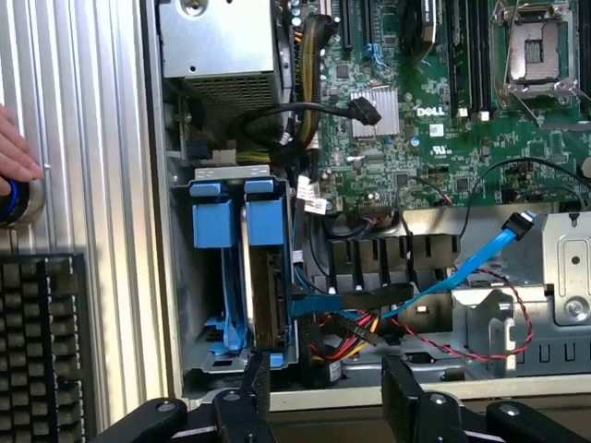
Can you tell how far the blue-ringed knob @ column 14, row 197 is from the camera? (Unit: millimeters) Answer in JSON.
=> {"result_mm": 345}
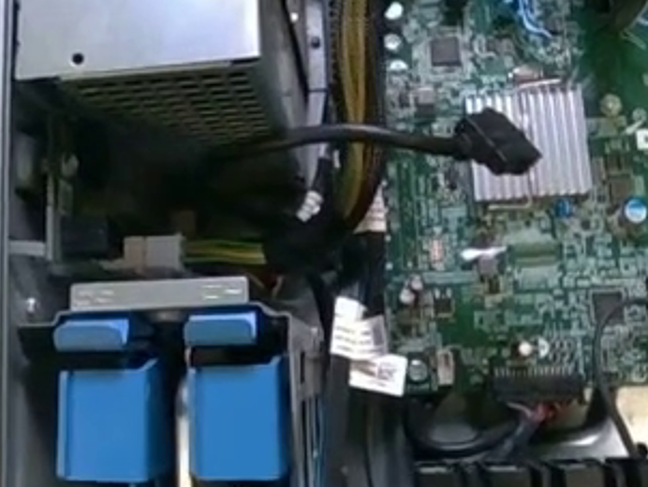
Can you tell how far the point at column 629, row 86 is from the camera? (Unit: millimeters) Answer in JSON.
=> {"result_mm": 347}
